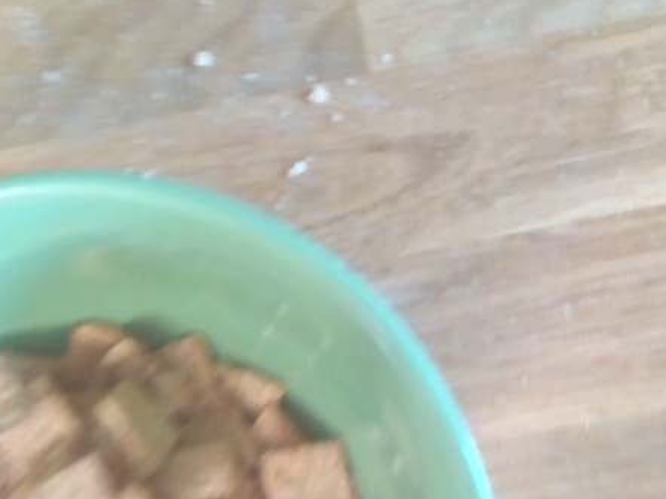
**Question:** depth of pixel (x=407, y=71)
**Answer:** 241 mm.

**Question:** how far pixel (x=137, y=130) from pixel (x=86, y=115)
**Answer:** 15 mm.

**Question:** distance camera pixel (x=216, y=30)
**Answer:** 245 mm.

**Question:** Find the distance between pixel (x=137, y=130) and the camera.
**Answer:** 245 mm.

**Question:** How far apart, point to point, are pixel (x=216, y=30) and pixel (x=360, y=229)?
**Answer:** 67 mm.

